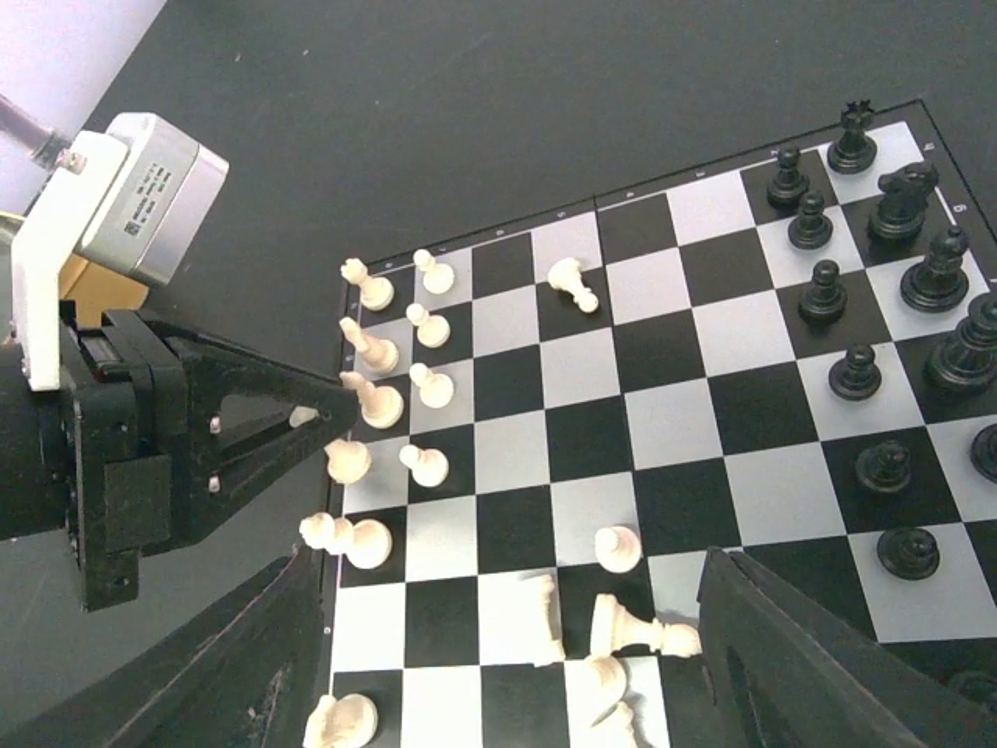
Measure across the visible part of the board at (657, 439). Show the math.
Real size ≈ 23.5 cm
Edges: (330, 496), (933, 391)
Apparent size = √((933 - 330)² + (496 - 391)²) = 612 px
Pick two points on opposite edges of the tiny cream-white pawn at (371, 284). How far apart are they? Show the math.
Real size ≈ 2.9 cm
Edges: (353, 259), (386, 306)
Apparent size = √((386 - 353)² + (306 - 259)²) = 57 px
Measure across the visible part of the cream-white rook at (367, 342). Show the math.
Real size ≈ 3.3 cm
Edges: (343, 318), (393, 367)
Apparent size = √((393 - 343)² + (367 - 318)²) = 70 px
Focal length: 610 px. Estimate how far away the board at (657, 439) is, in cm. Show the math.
Depth = focal length × real size / apparent size = 610 × 23.5 / 612 = 23.4 cm
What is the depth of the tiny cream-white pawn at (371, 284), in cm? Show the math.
Depth = focal length × real size / apparent size = 610 × 2.9 / 57 = 31.0 cm
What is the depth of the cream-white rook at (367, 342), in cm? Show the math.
Depth = focal length × real size / apparent size = 610 × 3.3 / 70 = 28.8 cm
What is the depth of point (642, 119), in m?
0.32
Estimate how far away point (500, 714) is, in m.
0.21
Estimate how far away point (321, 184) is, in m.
0.40
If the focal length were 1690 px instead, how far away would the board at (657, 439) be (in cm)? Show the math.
Depth = focal length × real size / apparent size = 1690 × 23.5 / 612 = 64.9 cm
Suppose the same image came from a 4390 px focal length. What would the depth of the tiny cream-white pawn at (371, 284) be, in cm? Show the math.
Depth = focal length × real size / apparent size = 4390 × 2.9 / 57 = 223.4 cm
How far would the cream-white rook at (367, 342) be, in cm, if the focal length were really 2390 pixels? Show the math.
Depth = focal length × real size / apparent size = 2390 × 3.3 / 70 = 112.7 cm
